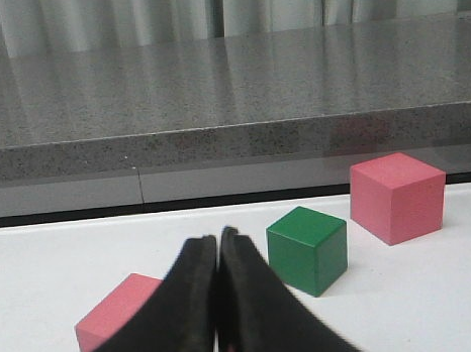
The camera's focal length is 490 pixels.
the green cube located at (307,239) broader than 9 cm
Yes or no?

no

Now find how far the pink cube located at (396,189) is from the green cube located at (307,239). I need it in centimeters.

around 10.4 cm

